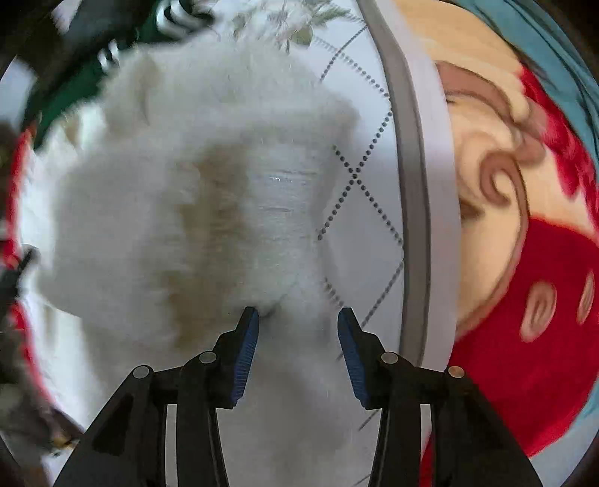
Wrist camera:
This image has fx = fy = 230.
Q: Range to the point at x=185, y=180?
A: About 9.3 centimetres.
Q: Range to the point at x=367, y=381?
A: About 6.6 centimetres.
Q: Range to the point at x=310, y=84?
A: About 8.5 centimetres.
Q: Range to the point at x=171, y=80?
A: About 8.8 centimetres.
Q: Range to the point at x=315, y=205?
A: About 9.4 centimetres.
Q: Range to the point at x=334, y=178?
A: About 9.2 centimetres.
